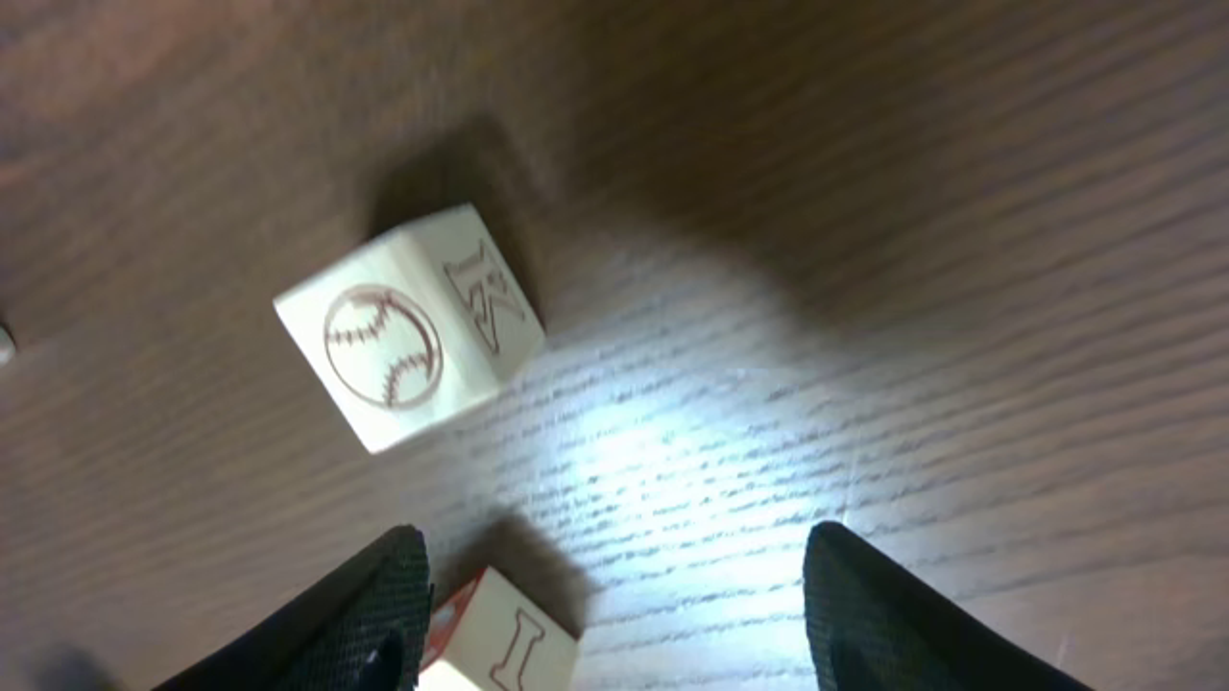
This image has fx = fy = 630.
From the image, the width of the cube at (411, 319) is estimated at 3.9 cm.
